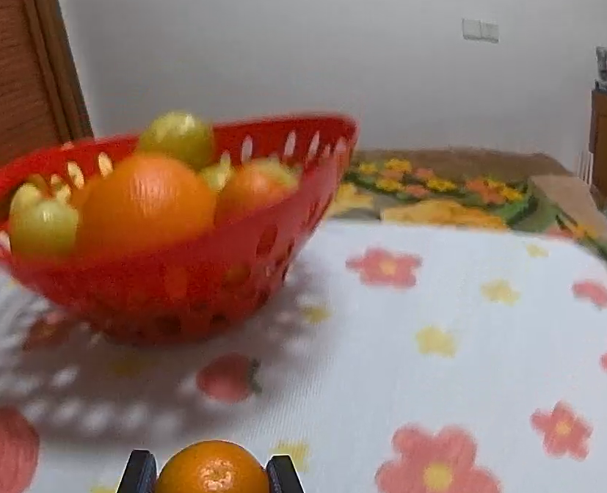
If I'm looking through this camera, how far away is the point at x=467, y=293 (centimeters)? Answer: Depth: 28.8 centimeters.
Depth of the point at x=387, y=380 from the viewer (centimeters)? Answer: Approximately 22.3 centimeters.
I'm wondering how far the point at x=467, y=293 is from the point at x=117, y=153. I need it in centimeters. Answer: Close to 29.2 centimeters.
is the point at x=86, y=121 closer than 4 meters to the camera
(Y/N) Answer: Y
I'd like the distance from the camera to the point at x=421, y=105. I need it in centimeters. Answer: It's roughly 202.7 centimeters from the lens.
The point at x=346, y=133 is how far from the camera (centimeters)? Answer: Depth: 26.9 centimeters.
